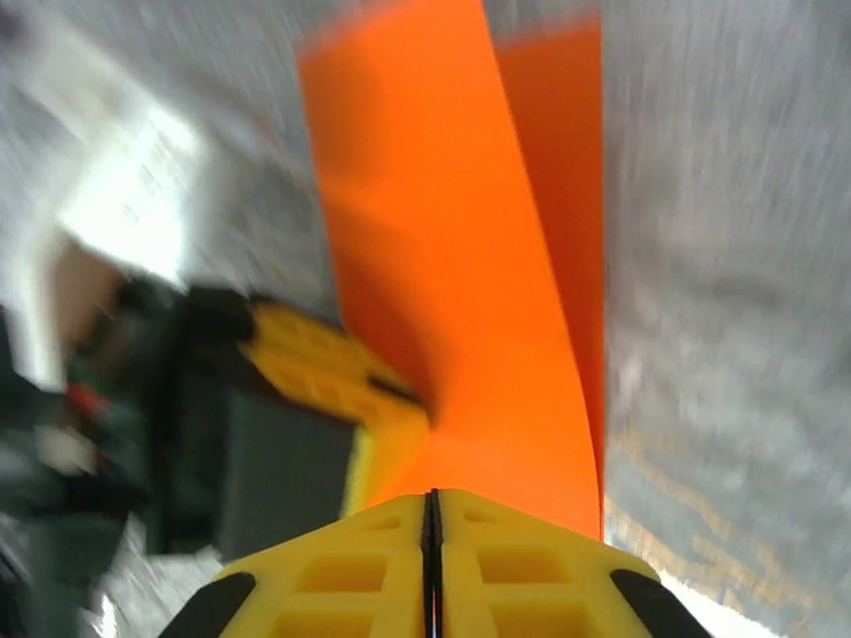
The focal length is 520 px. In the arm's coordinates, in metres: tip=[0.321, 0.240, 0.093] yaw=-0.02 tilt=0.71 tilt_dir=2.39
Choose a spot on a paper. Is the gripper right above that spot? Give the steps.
Paper: at (451, 265)
Spot straight below the gripper: (565, 436)
Offset right in the image ≈ -0.036 m
Offset up in the image ≈ 0.053 m
Image right, in the arm's axes = (cos(yaw), sin(yaw)) = (cos(-0.02), sin(-0.02)) = (1.000, -0.020)
Image up, in the arm's axes = (-sin(yaw), cos(yaw)) = (0.020, 1.000)
Move = offset right · image right + offset up · image up = -0.036 · (1.000, -0.020) + 0.053 · (0.020, 1.000) = (-0.035, 0.054) m
New position = tip + move = (0.321, 0.240) + (-0.035, 0.054) = (0.286, 0.294) m
Length of the move = √((-0.035)² + 0.054²) = 0.064 m
Lined up (within 0.02 m)? 0.064 ≥ 0.02, so no
